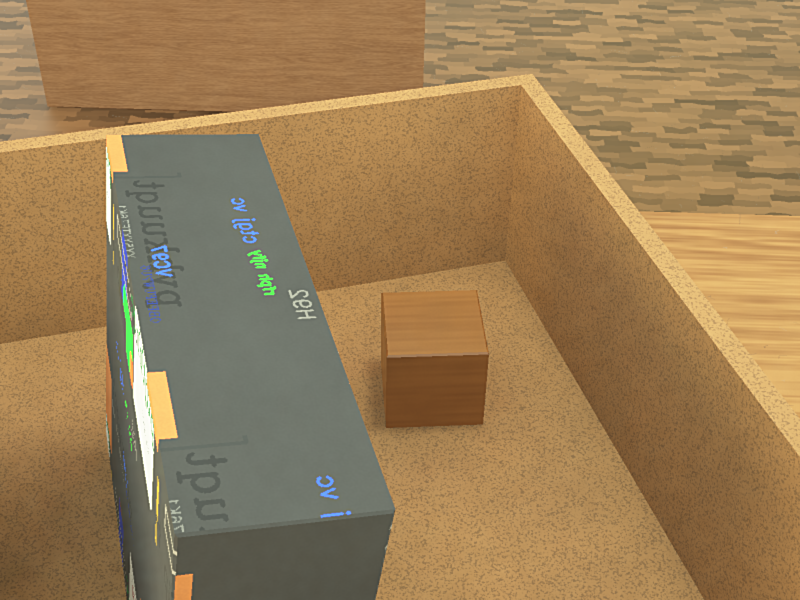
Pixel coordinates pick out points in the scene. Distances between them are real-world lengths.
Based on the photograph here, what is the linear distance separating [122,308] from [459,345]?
180 mm

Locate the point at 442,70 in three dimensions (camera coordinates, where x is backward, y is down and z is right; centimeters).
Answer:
(-261.1, -52.1, 9.6)

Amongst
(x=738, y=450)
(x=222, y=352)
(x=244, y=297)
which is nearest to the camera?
(x=222, y=352)

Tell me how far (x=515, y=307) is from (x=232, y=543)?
0.361 metres

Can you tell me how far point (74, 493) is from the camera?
1.771 feet

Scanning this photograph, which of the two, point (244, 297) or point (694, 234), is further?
point (694, 234)

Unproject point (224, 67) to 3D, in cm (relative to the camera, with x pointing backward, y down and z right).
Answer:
(-238.2, -48.1, -36.3)

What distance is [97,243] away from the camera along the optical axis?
1.964ft

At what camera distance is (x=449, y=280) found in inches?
26.35

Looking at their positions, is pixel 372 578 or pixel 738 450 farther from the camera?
pixel 738 450

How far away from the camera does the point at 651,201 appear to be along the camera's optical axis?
2.213 metres

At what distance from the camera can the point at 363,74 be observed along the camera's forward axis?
2.382 meters

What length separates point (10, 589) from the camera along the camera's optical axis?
0.497 m

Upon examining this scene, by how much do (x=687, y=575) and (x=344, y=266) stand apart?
0.844 ft

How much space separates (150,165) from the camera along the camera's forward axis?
448 mm

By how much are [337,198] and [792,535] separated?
305 mm

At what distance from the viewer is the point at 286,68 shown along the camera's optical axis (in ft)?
7.804
